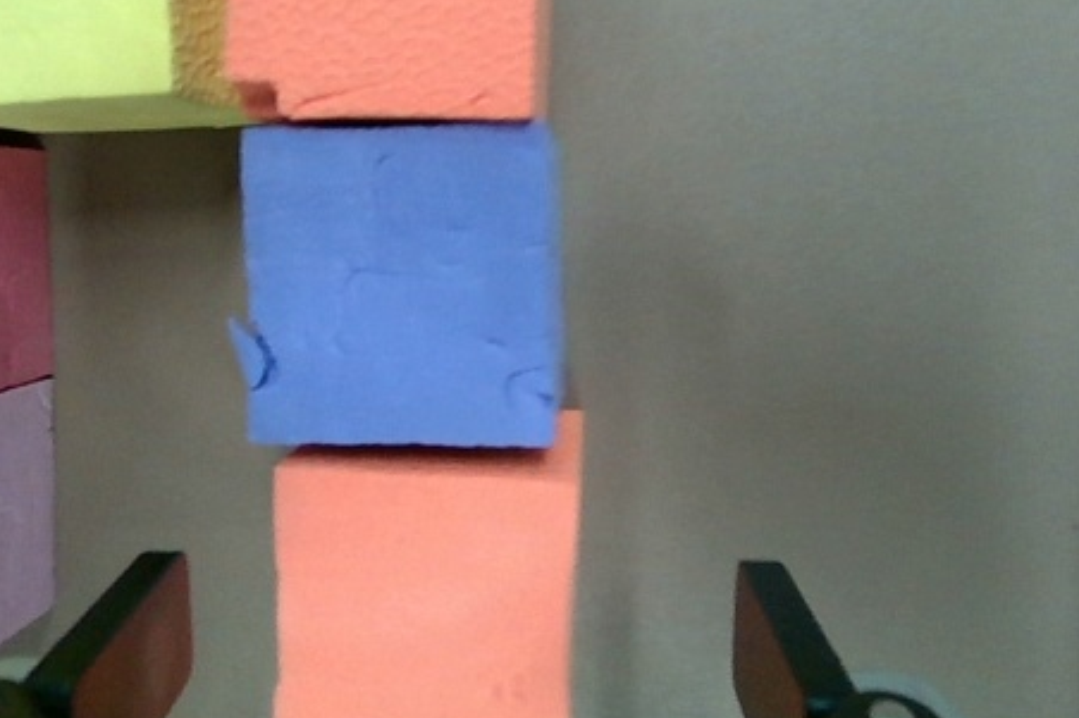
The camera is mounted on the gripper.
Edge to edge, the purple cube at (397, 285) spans 59mm.
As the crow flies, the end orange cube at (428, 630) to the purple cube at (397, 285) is 66mm.
